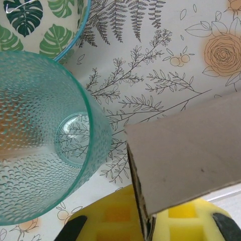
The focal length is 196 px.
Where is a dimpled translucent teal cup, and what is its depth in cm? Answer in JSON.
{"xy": [29, 140], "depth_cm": 15.0}
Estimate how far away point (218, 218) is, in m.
0.060
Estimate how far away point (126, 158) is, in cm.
17.9
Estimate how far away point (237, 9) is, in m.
0.192
